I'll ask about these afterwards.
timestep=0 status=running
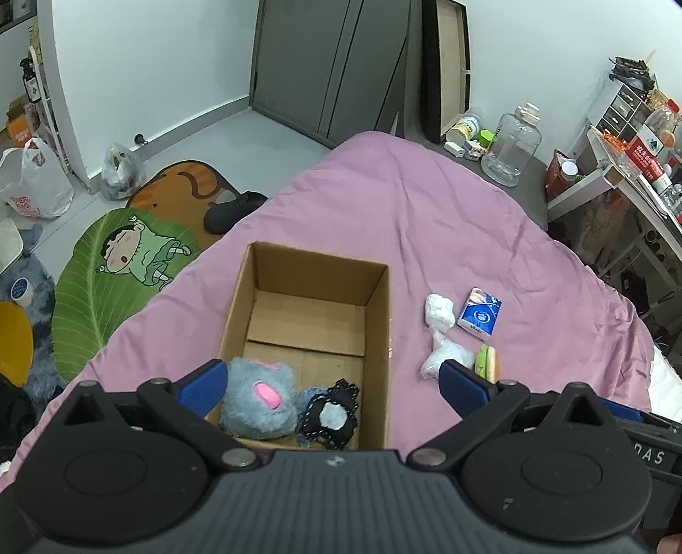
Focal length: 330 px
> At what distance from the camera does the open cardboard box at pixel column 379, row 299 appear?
approx. 34.9 cm
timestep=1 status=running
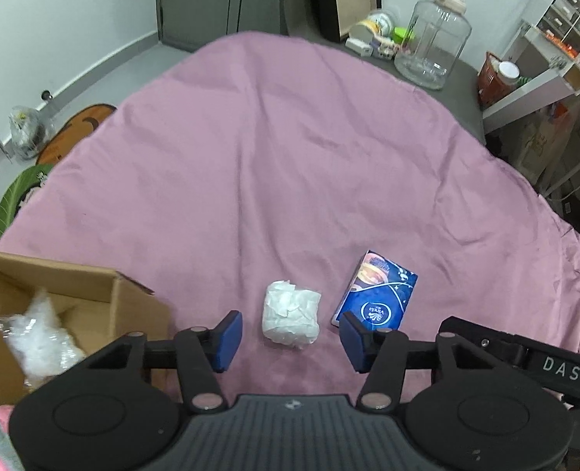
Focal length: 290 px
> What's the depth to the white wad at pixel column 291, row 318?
approx. 19.1 cm
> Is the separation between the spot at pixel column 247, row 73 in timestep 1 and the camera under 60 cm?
yep
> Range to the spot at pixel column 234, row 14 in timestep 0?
approx. 98.3 cm
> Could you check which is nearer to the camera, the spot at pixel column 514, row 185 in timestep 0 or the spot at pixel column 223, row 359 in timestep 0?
the spot at pixel column 223, row 359 in timestep 0
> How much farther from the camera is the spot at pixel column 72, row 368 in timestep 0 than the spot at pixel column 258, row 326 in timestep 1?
42.1 cm
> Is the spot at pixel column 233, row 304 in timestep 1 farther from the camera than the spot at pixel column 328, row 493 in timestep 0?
yep
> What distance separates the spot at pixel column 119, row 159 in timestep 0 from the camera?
approx. 88.8 cm
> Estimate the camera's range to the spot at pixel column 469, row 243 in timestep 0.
approx. 52.2 cm
